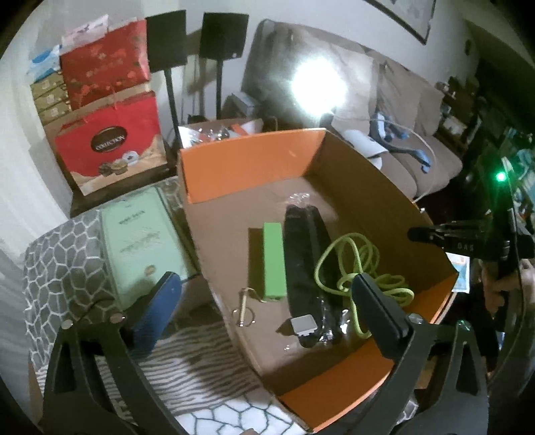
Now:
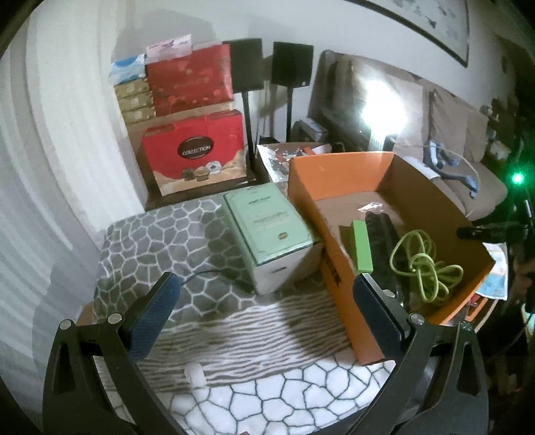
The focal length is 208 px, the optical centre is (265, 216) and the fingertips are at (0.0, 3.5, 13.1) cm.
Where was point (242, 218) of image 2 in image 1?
[110, 245]
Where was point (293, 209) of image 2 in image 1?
[169, 227]
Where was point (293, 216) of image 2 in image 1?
[167, 239]
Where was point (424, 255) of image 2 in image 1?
[357, 275]
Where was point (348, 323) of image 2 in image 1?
[250, 363]
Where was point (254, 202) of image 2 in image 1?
[125, 221]
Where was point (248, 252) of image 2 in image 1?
[114, 293]
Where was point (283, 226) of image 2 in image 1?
[152, 256]
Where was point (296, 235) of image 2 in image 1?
[166, 268]
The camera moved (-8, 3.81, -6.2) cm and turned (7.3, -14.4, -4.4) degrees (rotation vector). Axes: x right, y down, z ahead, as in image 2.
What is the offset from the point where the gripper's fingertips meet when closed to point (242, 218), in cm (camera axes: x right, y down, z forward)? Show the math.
Same point in image 1: (110, 245)
Lens distortion: too large to triangulate
Depth by eye ≈ 24.7 cm
Right of the camera = (x - centre x) × depth / focal length = (242 - 265) × 24.7 / 208 = -2.7 cm
Down from the camera = (y - centre y) × depth / focal length = (218 - 216) × 24.7 / 208 = 0.2 cm
From the fingertips = (right, down, depth) - fingertips = (-2.7, 0.2, 24.7) - (0.0, 3.5, 13.1) = (-2.7, -3.3, 11.6) cm
If I closed now, would that point be between the fingertips? no
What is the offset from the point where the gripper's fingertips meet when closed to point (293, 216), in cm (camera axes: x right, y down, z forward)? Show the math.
Same point in image 1: (167, 239)
Lens distortion: too large to triangulate
Depth by eye ≈ 24.7 cm
Right of the camera = (x - centre x) × depth / focal length = (293 - 265) × 24.7 / 208 = 3.3 cm
Down from the camera = (y - centre y) × depth / focal length = (216 - 216) × 24.7 / 208 = 0.0 cm
From the fingertips = (right, down, depth) - fingertips = (3.3, 0.0, 24.7) - (0.0, 3.5, 13.1) = (3.3, -3.5, 11.6) cm
If I closed now, would that point be between the fingertips? no
